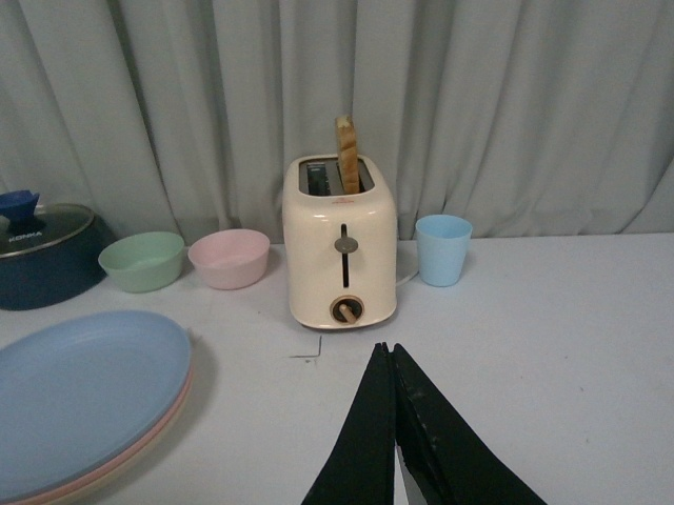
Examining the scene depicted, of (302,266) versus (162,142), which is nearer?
(302,266)

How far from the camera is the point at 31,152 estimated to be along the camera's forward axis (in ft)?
2.01

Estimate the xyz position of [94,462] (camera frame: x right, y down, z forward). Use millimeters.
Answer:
(-184, 155, 314)

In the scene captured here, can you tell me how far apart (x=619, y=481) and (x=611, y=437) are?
4.6 centimetres

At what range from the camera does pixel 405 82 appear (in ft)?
1.81

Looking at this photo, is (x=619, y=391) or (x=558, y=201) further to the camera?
(x=558, y=201)

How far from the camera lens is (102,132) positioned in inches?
23.04

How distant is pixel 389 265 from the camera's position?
478 millimetres

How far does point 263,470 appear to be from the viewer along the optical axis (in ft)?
1.17

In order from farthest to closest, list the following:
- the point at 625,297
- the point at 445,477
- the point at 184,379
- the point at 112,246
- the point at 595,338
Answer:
1. the point at 112,246
2. the point at 625,297
3. the point at 595,338
4. the point at 184,379
5. the point at 445,477

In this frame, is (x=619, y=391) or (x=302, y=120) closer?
(x=619, y=391)

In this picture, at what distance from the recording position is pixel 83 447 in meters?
0.38

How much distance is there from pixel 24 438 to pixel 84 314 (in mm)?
211

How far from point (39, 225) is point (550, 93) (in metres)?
0.74

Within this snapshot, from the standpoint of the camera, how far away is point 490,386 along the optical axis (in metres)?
0.44

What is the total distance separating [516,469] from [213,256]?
50.1 centimetres

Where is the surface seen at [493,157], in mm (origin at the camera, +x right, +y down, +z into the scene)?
(233, -150, 625)

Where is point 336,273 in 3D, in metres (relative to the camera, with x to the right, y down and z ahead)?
(-0.001, 0.017, 0.459)

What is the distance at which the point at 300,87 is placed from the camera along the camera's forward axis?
0.57 m

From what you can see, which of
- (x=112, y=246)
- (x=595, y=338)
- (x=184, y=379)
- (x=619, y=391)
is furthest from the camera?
(x=112, y=246)

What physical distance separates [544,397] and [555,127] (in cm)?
39.0

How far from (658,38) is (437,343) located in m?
0.49

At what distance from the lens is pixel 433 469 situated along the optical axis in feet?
0.22
